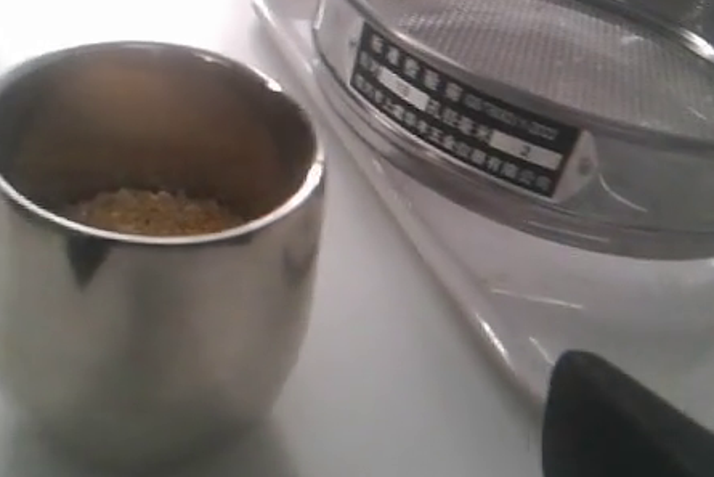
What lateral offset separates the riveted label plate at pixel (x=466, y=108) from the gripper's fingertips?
6.2 centimeters right
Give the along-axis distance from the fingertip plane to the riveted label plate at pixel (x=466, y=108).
13.4 centimeters
